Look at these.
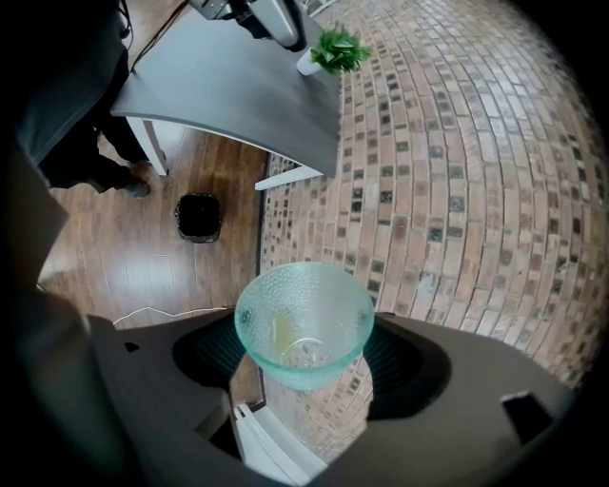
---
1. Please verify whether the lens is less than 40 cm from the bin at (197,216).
No.
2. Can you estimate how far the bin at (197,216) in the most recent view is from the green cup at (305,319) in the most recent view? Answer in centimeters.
105 cm.
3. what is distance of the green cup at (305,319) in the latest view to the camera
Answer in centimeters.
11 cm.
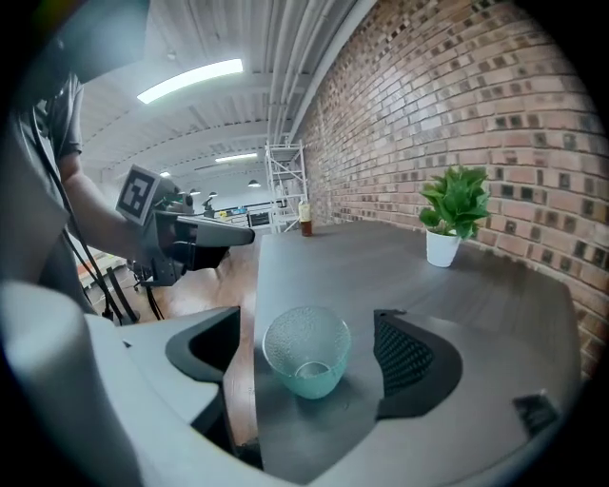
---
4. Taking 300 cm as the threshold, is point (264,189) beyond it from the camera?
Yes.
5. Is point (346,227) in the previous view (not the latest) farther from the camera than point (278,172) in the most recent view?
No.
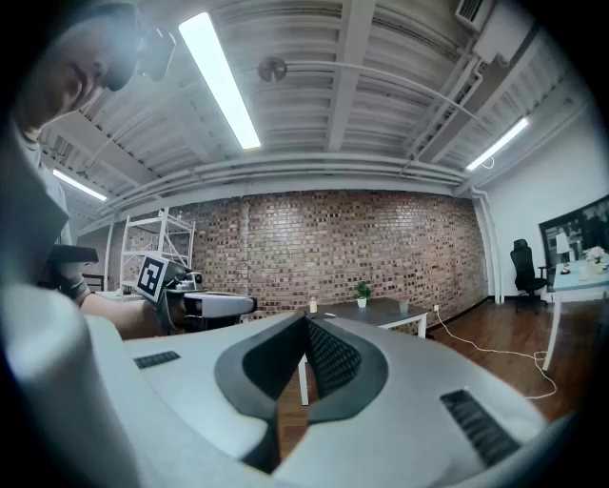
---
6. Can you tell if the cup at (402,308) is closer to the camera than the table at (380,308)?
Yes.
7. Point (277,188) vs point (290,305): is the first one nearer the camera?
No.
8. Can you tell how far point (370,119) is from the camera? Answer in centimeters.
141 cm.
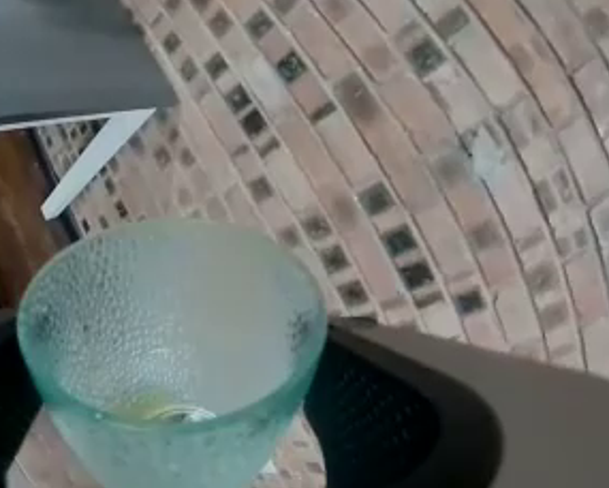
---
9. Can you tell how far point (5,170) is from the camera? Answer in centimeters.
78 cm.
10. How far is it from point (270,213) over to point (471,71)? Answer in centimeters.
41 cm.
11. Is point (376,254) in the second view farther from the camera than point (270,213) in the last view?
No.
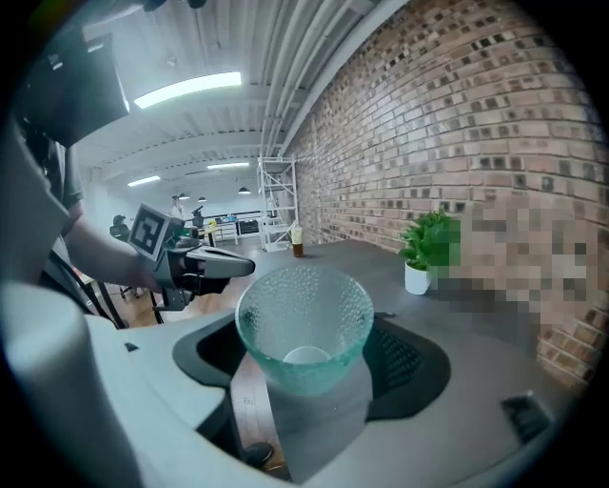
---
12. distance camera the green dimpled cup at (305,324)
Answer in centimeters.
10 cm.
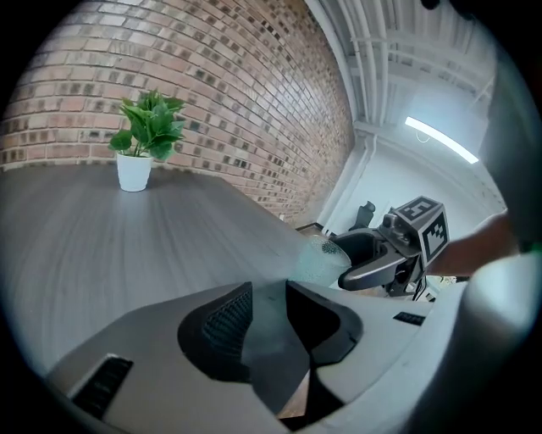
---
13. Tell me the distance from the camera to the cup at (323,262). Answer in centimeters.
14 cm.
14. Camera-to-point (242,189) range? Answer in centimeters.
94 cm.
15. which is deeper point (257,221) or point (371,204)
Point (371,204).
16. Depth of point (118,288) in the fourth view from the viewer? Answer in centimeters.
9 cm.
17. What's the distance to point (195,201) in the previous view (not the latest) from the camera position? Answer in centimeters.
421 cm.
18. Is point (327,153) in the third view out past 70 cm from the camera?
Yes.
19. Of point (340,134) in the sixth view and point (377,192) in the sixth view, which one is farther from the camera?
Point (377,192) in the sixth view.
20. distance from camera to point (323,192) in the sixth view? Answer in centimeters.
243 cm.
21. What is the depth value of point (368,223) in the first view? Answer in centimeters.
53 cm.
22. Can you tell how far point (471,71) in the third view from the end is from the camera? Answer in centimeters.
43 cm.
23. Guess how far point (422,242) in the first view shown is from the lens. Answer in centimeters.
39 cm.
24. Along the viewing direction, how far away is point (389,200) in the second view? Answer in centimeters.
82 cm.
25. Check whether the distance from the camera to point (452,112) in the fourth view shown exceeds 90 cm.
No.
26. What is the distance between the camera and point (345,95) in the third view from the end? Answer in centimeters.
50 cm.
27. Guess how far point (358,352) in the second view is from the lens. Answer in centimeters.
17 cm.
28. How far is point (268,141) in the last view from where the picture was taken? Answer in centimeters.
87 cm.
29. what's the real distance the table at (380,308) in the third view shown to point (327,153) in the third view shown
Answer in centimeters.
185 cm.
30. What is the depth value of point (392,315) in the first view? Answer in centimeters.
7 cm.
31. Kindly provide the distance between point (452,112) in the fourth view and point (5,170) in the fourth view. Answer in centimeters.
129 cm.
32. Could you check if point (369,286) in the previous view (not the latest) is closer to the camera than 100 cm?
Yes.
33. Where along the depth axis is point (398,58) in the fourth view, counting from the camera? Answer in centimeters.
45 cm.
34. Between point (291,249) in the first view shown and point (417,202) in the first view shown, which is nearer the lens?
Point (417,202) in the first view shown.
